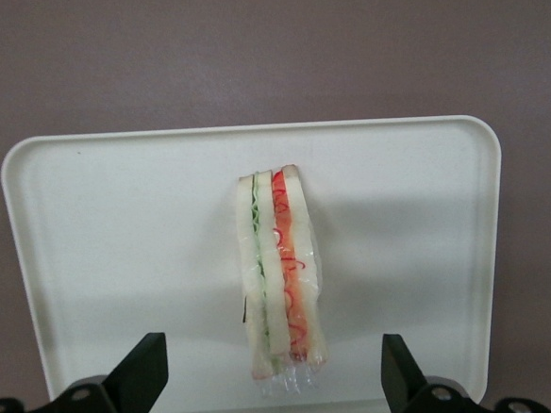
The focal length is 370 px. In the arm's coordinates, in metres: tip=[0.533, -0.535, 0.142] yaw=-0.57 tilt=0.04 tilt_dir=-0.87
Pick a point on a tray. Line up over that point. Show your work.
Tray: at (123, 226)
Where the gripper would land: (280, 285)
Offset right in the image ≈ -0.127 m
Offset up in the image ≈ 0.026 m
Image right, in the arm's axes = (cos(yaw), sin(yaw)) = (cos(-0.57), sin(-0.57)) = (0.842, -0.540)
Image up, in the arm's axes = (-sin(yaw), cos(yaw)) = (0.540, 0.842)
Move = offset right · image right + offset up · image up = -0.127 · (0.842, -0.540) + 0.026 · (0.540, 0.842) = (-0.093, 0.090) m
Target = tip + move = (0.533, -0.535) + (-0.093, 0.090) = (0.440, -0.445) m
Distance to move = √((-0.093)² + 0.090²) = 0.129 m
Lined up before moving (within 0.02 m)? 0.129 ≥ 0.02, so no
